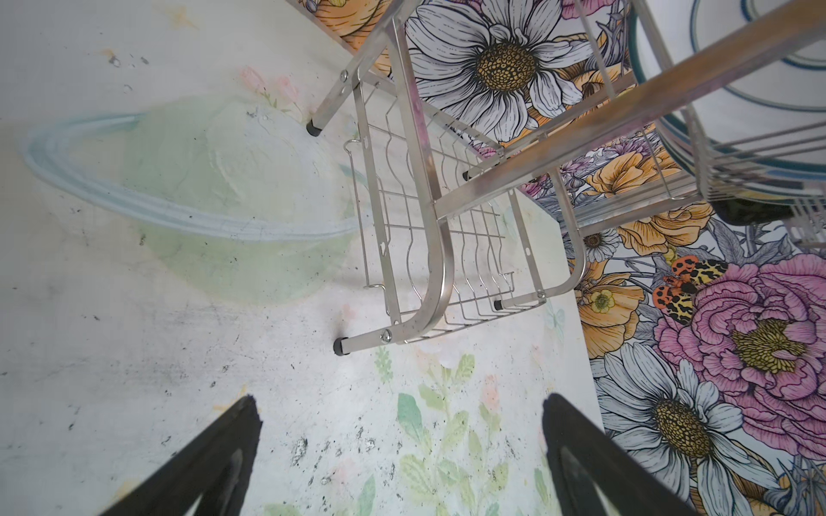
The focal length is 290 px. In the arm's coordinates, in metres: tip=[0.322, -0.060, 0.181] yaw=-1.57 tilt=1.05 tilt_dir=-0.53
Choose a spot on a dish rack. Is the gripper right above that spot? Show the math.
Dish rack: pixel (420, 156)
Spot straight below the gripper: (247, 390)
Gap right in the image ≈ 0.047 m
Gap up in the image ≈ 0.142 m
Image right, in the arm's axes = (cos(yaw), sin(yaw)) = (cos(-1.57), sin(-1.57)) = (0.001, -1.000)
Image up, in the arm's axes = (-sin(yaw), cos(yaw)) = (1.000, 0.001)
Move = gap right × image right + gap up × image up = 0.047 × (0.001, -1.000) + 0.142 × (1.000, 0.001) = (0.142, -0.047) m
Goal = tip + move = (0.322, -0.060) + (0.142, -0.047) = (0.464, -0.107) m
Length of the move = √(0.142² + (-0.047)²) = 0.150 m
Lined up (within 0.02 m)? 0.150 ≥ 0.02, so no
